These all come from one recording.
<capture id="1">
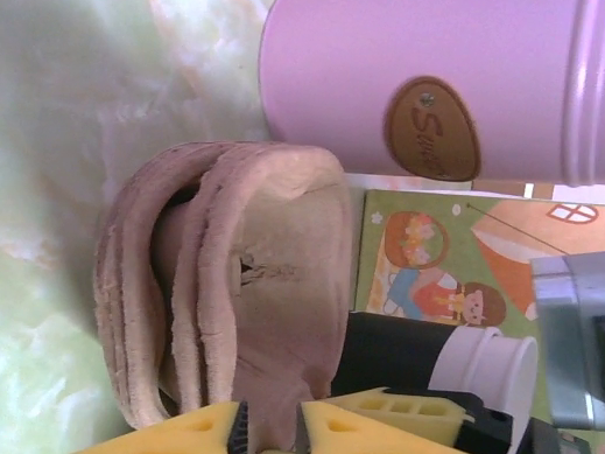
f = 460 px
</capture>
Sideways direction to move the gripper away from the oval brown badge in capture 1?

left

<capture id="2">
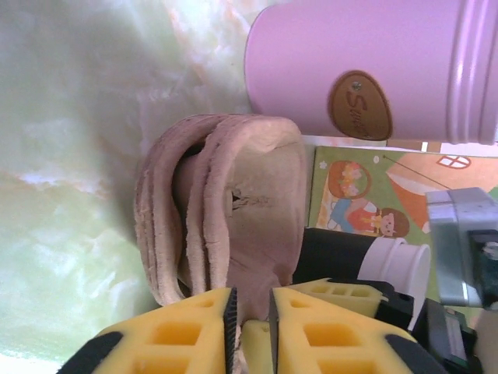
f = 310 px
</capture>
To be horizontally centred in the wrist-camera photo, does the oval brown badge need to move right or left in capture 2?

left

